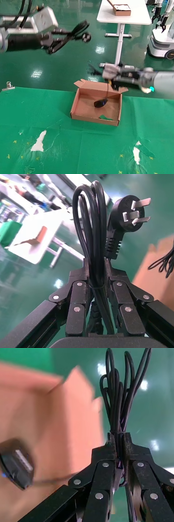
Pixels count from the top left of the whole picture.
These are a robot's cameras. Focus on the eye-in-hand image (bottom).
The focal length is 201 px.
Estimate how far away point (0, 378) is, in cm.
32.8
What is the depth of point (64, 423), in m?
0.406
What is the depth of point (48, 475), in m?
0.367
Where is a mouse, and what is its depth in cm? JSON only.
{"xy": [16, 462], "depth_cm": 32.1}
